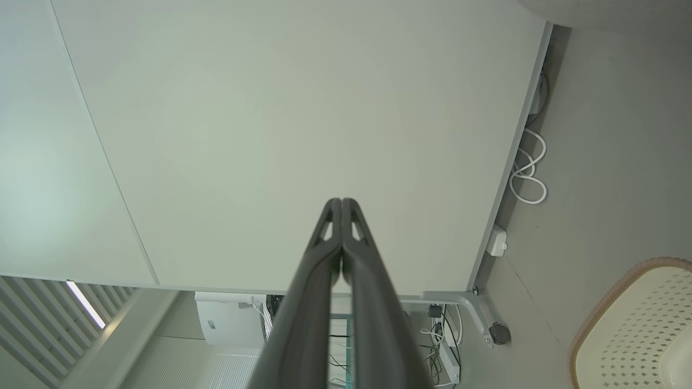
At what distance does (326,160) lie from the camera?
745 mm

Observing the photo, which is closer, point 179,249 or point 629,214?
point 629,214

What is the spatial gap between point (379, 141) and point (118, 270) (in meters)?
1.088

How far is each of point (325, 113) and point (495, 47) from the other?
0.428 meters

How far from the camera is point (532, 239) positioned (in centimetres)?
74.3

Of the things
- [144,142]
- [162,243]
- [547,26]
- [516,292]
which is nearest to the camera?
[547,26]

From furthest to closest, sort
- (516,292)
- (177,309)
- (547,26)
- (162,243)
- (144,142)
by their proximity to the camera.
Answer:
1. (177,309)
2. (162,243)
3. (516,292)
4. (144,142)
5. (547,26)

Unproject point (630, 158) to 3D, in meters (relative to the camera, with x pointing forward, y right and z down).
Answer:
(0.462, 0.530, -0.064)

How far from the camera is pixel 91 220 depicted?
0.866 metres

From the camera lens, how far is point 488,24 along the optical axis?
57.8 centimetres

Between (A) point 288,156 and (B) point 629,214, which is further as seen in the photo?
(A) point 288,156

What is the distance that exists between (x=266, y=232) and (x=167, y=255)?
394 millimetres

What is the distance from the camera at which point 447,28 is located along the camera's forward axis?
58.5cm

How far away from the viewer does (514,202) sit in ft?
2.721

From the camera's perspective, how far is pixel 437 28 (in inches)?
22.99

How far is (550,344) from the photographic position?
657 millimetres

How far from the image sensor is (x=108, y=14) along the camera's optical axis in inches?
22.51

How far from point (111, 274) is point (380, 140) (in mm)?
1135

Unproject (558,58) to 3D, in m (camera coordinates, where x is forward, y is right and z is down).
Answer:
(0.638, 0.536, -0.338)

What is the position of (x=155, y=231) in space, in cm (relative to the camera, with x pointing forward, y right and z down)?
(88.1, -64.3, 13.1)

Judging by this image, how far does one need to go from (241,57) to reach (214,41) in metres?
0.070

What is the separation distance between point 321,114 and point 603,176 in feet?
2.091

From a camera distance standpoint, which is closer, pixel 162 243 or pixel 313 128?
pixel 313 128
